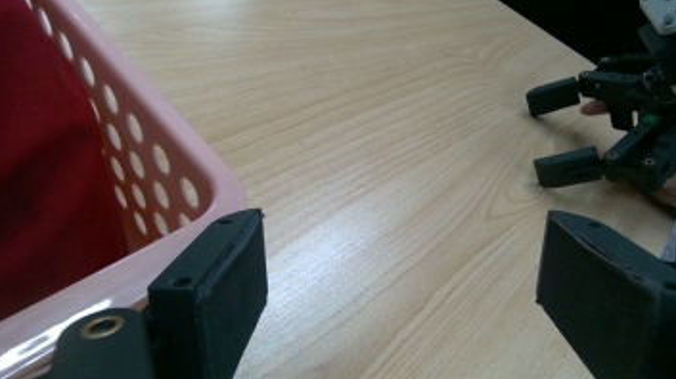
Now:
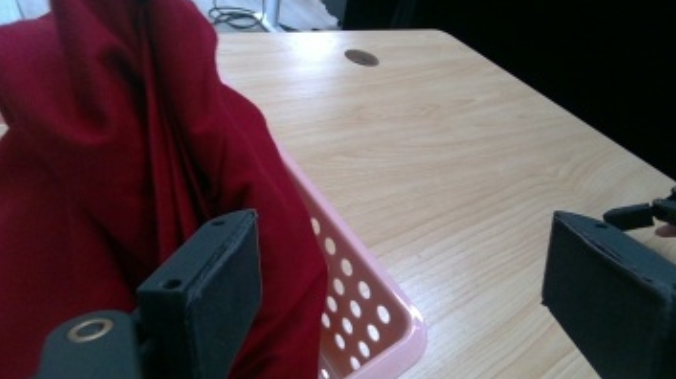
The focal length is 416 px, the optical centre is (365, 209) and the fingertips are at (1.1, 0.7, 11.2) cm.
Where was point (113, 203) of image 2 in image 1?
out of view
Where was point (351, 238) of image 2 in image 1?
[142, 90]
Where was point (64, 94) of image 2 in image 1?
out of view
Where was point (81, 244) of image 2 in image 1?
out of view
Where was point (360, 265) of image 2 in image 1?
[154, 124]
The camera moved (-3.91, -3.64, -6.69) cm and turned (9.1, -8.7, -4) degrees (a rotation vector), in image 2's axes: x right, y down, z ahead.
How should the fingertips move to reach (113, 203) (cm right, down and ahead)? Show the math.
In image 1: out of view, so can't triangulate
Estimated depth ≈ 12.5 cm
Right of the camera = (x − centre x) × depth ÷ focal length = (113 − 365) × 12.5 ÷ 416 = -7.6 cm
Down from the camera = (y − centre y) × depth ÷ focal length = (203 − 209) × 12.5 ÷ 416 = -0.2 cm
From the fingertips = (right, down, depth) − fingertips = (-7.6, -0.2, 12.5) − (1.1, 0.7, 11.2) = (-8.7, -0.9, 1.3) cm
Between the fingers? no
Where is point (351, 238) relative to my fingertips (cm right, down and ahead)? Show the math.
In image 1: (142, 90)
Lens distortion: small
With the camera's turn undone = (142, 90) rotated by (-9.1, 8.7, 4) degrees = (229, 153)
Parallax in x = 229 − 351 = -122 px
Pixels from centre = 229 − 365 = -136 px
Depth = (focal length × move right − pixels from centre × move ahead) ÷ parallax = (416 × (-3.91) − (-136) × (-6.69)) ÷ (-122) = (-1626.56 − 909.84) ÷ (-122) = -2536.4 ÷ (-122) = 20.8 cm
Right of the camera = (x − centre x) × depth ÷ focal length = (351 − 365) × 20.8 ÷ 416 = -0.7 cm
Down from the camera = (y − centre y) × depth ÷ focal length = (238 − 209) × 20.8 ÷ 416 = 1.5 cm
From the fingertips = (right, down, depth) − fingertips = (-0.7, 1.5, 20.8) − (1.1, 0.7, 11.2) = (-1.8, 0.8, 9.6) cm
Between the fingers? no
